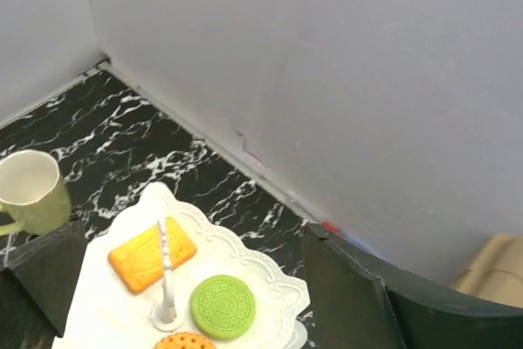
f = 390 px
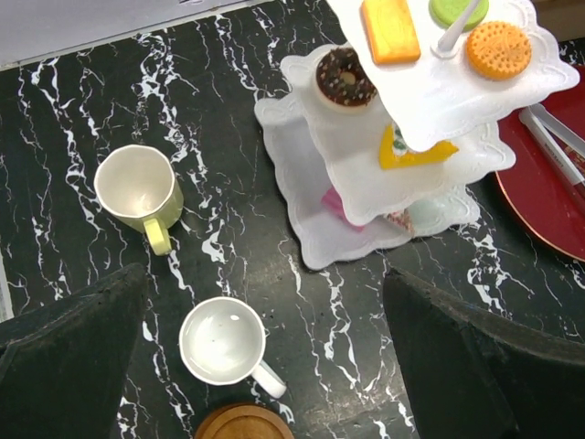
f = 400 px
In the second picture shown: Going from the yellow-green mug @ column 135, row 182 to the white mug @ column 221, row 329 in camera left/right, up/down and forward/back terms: 98 mm to the right, 166 mm down and 5 mm back.
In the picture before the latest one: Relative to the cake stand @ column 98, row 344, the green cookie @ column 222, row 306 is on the right in the image.
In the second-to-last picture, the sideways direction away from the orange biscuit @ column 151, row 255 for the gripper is right.
